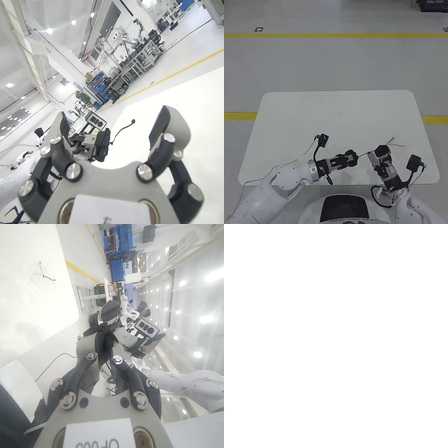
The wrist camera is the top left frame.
> Which object lies further away from the lens, the point at (89, 96) or the point at (129, 159)?
The point at (89, 96)
> The point at (194, 87) and the point at (163, 96): which is further from the camera?
The point at (163, 96)
> What's the distance from my viewpoint to the point at (24, 35)? No need to be exact.
312 centimetres
> So how far is the point at (129, 159) from the point at (89, 96)? No need to be exact.
551 centimetres
> I'm trying to tell which is farther from the camera, the point at (211, 202) or the point at (197, 88).
The point at (197, 88)
> Kindly provide the distance between the point at (24, 35) and the point at (197, 88). No need to be exact.
516 centimetres
